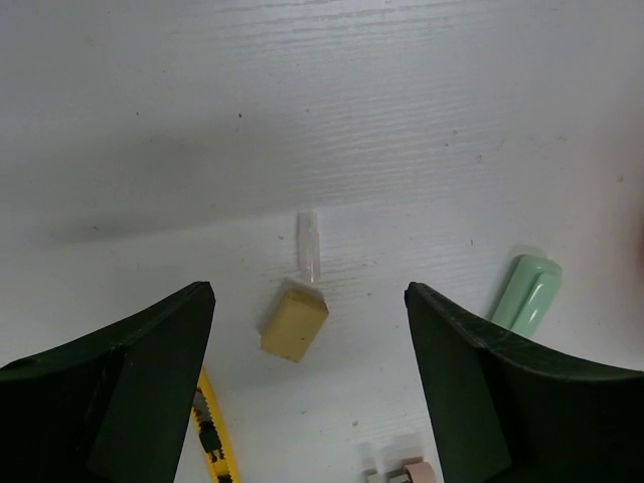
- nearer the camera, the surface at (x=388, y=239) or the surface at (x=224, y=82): the surface at (x=224, y=82)
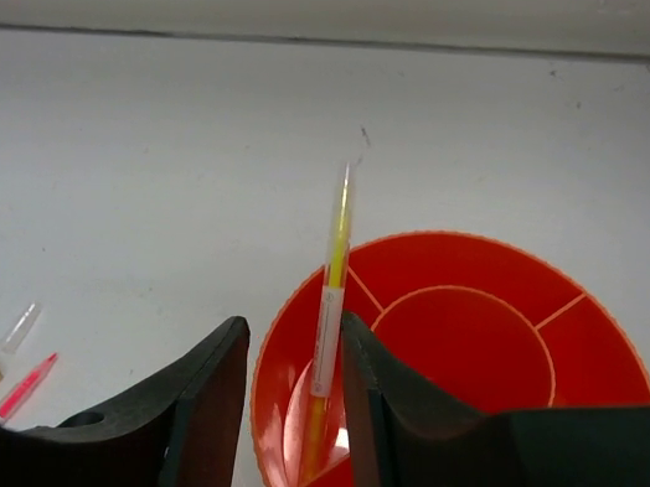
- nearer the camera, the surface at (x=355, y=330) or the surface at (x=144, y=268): the surface at (x=355, y=330)
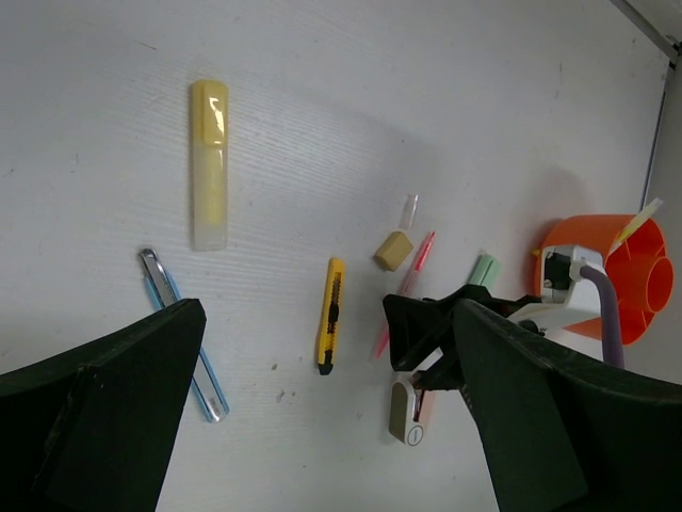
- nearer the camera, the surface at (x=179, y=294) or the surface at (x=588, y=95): the surface at (x=179, y=294)
